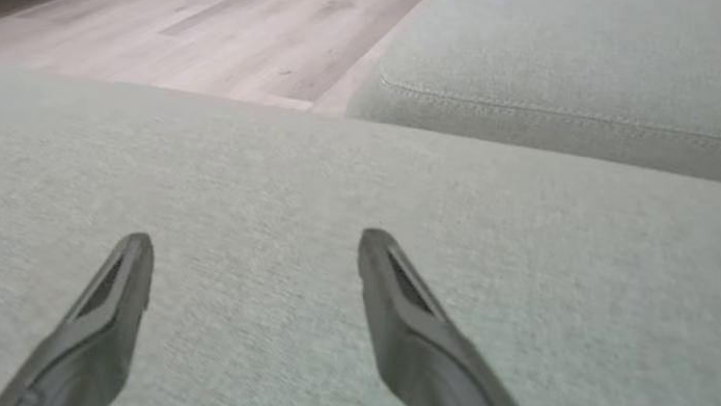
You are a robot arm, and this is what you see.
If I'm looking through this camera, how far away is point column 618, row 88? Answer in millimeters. 455 mm or so.
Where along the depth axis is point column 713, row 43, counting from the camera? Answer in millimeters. About 494 mm from the camera.
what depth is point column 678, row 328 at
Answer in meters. That's 0.186 m.
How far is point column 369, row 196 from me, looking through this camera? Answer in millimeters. Roughly 241 mm from the viewpoint.
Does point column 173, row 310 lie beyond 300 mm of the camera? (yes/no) No.
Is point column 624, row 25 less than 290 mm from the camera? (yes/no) No.
